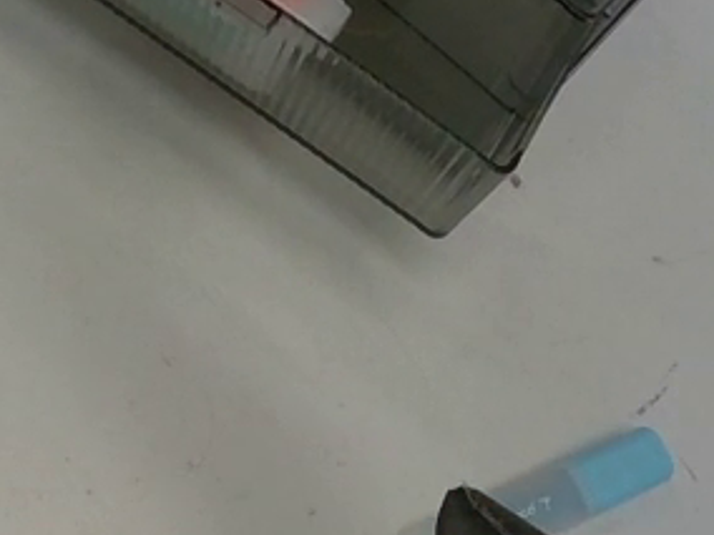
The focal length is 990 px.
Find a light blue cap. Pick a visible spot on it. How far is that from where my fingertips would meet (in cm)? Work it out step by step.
Where the fingertips would meet: at (194, 511), depth ≈ 14.9 cm
Light blue cap: at (629, 463), depth ≈ 38.1 cm
Ahead = object depth − fingertip depth = 38.1 − 14.9 = 23.2 cm
Right of the fingertips ≈ 15.9 cm
Down from the fingertips ≈ 0.7 cm
Distance = √(ahead² + right² + down²) = √(23.2² + 15.9² + 0.7²) = 28.1 cm
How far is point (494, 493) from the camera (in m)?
0.38
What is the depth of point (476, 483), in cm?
38.1
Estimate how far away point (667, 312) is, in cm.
42.8
